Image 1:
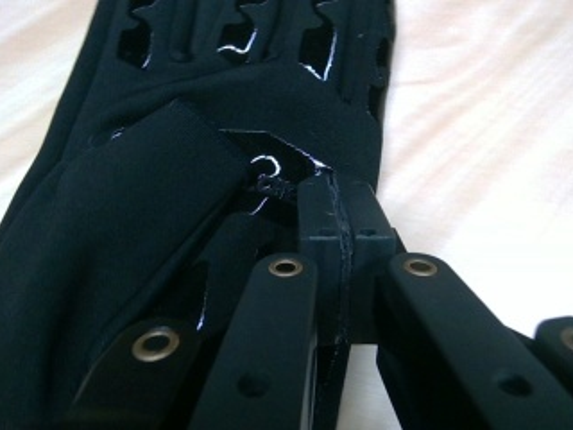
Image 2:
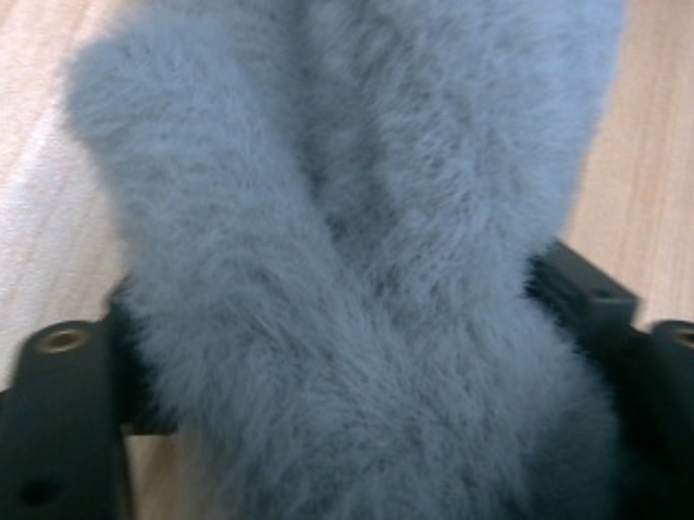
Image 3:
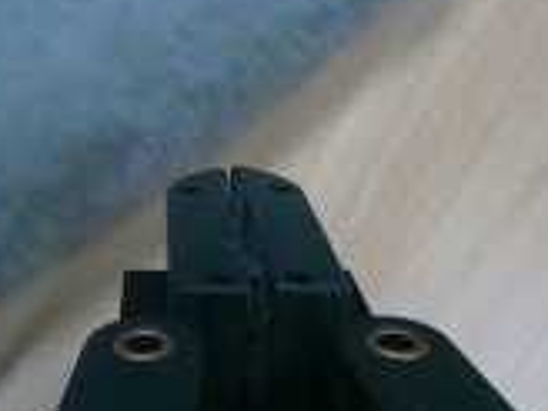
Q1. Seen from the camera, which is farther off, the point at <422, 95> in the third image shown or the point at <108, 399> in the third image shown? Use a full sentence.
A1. Between the point at <108, 399> in the third image shown and the point at <422, 95> in the third image shown, the one that lies farther from the camera is the point at <422, 95> in the third image shown.

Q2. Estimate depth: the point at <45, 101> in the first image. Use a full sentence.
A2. The estimated depth of the point at <45, 101> in the first image from the camera is 5.2 inches.

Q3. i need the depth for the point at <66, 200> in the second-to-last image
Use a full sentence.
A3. Looking through the camera, the point at <66, 200> in the second-to-last image is about 3.9 inches away.

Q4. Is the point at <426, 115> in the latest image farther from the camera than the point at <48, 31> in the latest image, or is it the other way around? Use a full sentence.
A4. From the camera's viewpoint, the farther of the point at <426, 115> in the latest image and the point at <48, 31> in the latest image is the point at <426, 115> in the latest image.

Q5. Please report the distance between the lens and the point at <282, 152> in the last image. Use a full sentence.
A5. Along the camera's viewing axis, the point at <282, 152> in the last image is 7.0 inches out.

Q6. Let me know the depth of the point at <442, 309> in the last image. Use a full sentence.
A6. The distance between the lens and the point at <442, 309> in the last image is 6.6 inches.

